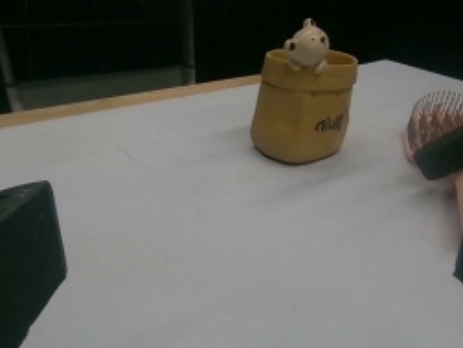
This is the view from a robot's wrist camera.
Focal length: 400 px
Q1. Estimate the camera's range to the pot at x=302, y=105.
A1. Approximately 30.6 cm.

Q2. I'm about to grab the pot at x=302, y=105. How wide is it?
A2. Approximately 7.5 cm.

